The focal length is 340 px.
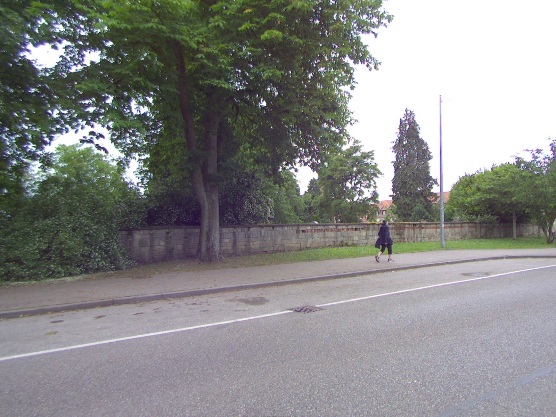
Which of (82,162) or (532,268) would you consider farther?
(82,162)

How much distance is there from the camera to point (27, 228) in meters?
9.35

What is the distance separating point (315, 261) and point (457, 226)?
18.7 metres

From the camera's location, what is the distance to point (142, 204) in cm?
1443

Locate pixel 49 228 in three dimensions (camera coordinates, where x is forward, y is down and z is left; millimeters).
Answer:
(9496, 531, 6385)

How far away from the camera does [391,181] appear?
5766cm

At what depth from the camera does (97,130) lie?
10.6 metres

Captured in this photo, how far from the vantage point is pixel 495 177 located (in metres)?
26.9

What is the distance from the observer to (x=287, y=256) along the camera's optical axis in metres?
13.4

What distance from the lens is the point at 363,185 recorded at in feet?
203

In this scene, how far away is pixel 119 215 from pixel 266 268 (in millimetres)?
5327

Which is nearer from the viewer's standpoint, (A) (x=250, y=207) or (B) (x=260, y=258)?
(B) (x=260, y=258)

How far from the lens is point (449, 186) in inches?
1340

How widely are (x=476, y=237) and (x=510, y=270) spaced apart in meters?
15.4

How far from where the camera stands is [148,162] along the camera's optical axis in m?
16.9

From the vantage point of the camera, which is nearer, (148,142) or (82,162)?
(148,142)

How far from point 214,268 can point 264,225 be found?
5788 millimetres

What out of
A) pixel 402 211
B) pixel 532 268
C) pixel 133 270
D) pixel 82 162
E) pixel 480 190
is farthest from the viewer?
pixel 402 211

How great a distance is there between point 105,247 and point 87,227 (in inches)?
54.1

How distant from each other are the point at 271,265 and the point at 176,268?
3.08 metres

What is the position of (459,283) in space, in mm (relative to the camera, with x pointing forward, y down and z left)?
(8484, 1778, -4466)

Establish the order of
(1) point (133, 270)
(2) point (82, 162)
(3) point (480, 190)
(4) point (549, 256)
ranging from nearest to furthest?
(1) point (133, 270) → (4) point (549, 256) → (3) point (480, 190) → (2) point (82, 162)

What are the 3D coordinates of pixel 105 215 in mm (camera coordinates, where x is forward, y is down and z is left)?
(11471, 244, 5821)
